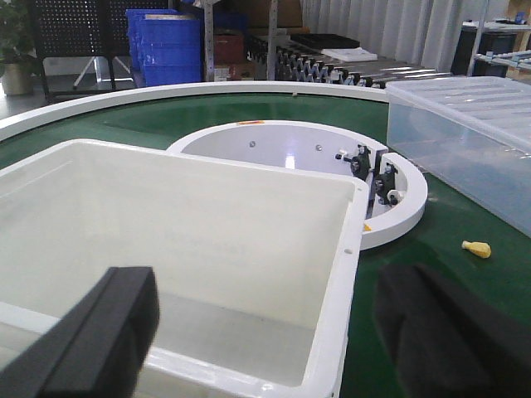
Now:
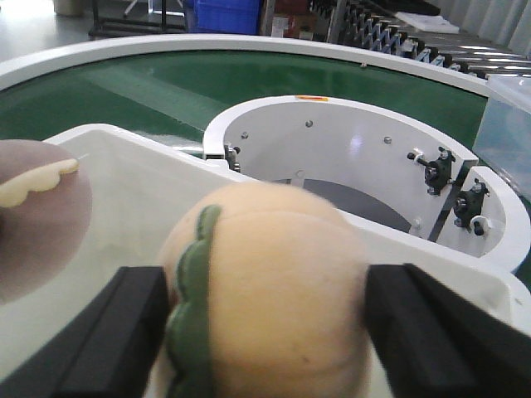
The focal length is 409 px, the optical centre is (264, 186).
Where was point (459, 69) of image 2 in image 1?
[378, 87]
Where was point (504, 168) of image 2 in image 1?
[413, 154]
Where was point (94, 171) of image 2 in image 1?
[79, 172]
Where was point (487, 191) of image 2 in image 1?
[396, 170]
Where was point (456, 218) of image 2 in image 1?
[379, 197]
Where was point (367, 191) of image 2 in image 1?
hidden
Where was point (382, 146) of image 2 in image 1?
[315, 153]
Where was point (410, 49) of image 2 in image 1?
[337, 78]
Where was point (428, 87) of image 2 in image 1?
[350, 104]
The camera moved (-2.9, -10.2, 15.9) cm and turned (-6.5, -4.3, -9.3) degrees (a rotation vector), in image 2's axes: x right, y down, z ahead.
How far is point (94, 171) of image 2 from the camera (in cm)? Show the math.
In image 1: (79, 172)
Lens distortion: small
With the camera's turn undone = (79, 172) rotated by (6.5, 4.3, 9.3) degrees = (121, 100)
Parallax in y = 100 - 171 = -71 px
Pixels from centre = 100 - 186 = -86 px
Depth = (focal length × move down - pixels from centre × move ahead) / parallax = (409 × (-10.2) - (-86) × 15.9) / (-71) = (-4171.8 - (-1367.4)) / (-71) = -2804.4 / (-71) = 39.5 cm
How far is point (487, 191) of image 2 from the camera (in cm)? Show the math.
In image 1: (396, 170)
Lens distortion: small
With the camera's turn undone = (396, 170) rotated by (6.5, 4.3, 9.3) degrees = (437, 147)
Parallax in x = 437 - 487 = -50 px
Pixels from centre = 437 - 264 = 173 px
Depth = (focal length × move right - pixels from centre × move ahead) / parallax = (409 × (-2.9) - 173 × 15.9) / (-50) = (-1186.1 - 2750.7) / (-50) = -3936.8 / (-50) = 78.7 cm
